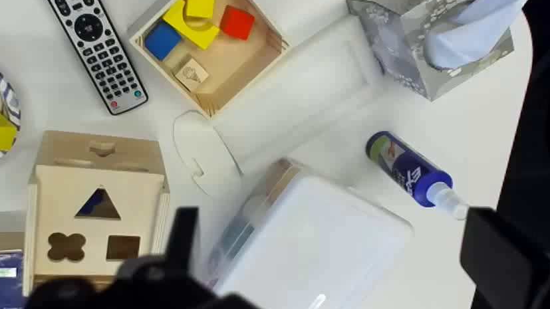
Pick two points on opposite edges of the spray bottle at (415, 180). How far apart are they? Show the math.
Physical size ≈ 4.8 cm
Opposite edges: (407, 192), (429, 161)
Apparent size = sqrt((429 - 407)^2 + (192 - 161)^2) = 38 px
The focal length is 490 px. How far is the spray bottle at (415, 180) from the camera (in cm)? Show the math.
Depth = focal length * physical size / apparent size = 490 * 4.8 / 38 = 61.9 cm
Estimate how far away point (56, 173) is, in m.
0.490
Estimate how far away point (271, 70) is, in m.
0.630
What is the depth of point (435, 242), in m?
0.843
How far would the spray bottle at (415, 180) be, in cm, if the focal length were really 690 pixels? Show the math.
Depth = focal length * physical size / apparent size = 690 * 4.8 / 38 = 87.2 cm
